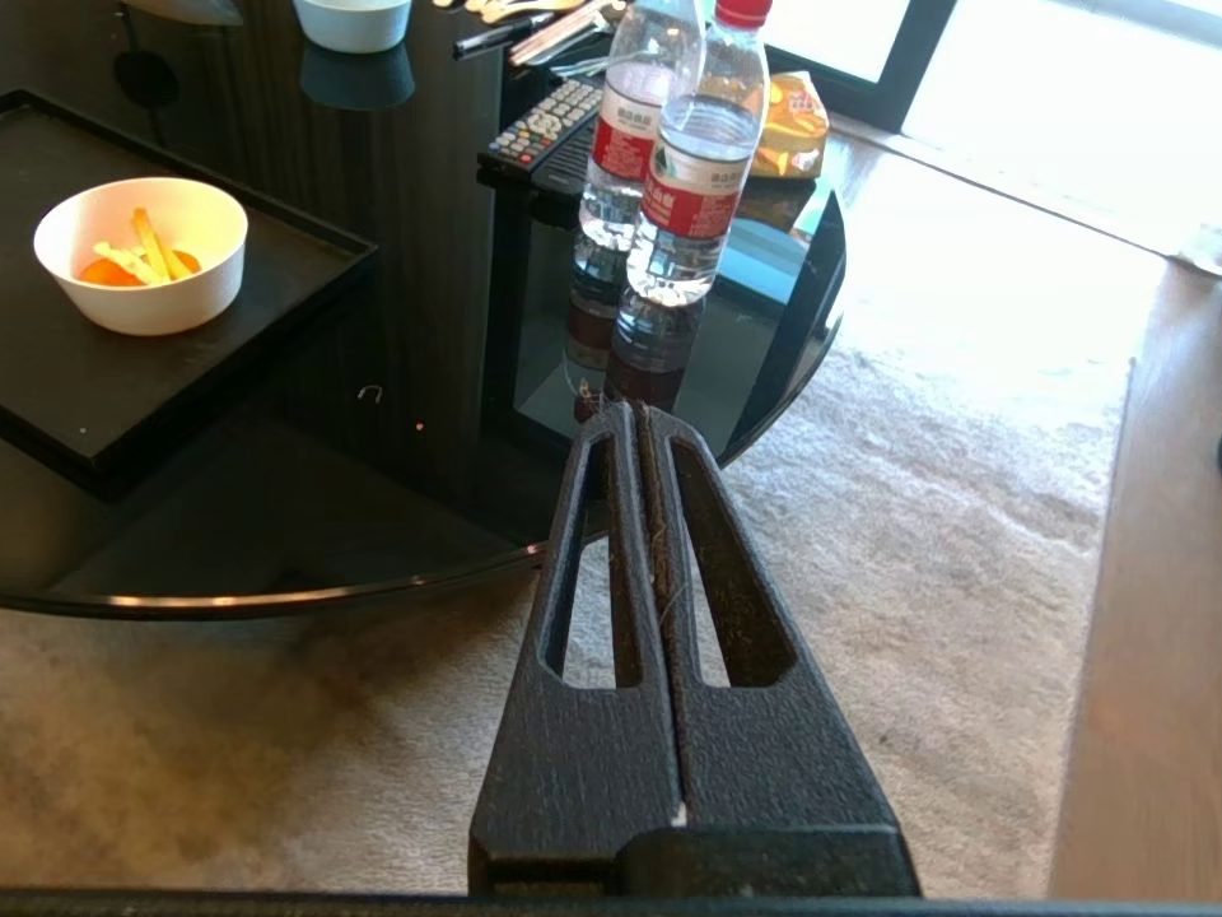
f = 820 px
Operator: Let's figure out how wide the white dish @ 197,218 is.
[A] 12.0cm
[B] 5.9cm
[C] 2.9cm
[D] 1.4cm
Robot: A
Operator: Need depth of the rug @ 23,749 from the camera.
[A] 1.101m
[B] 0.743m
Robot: B
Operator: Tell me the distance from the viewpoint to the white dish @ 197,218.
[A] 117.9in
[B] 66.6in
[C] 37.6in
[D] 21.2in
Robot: D
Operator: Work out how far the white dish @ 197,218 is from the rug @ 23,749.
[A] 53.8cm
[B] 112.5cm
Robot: A
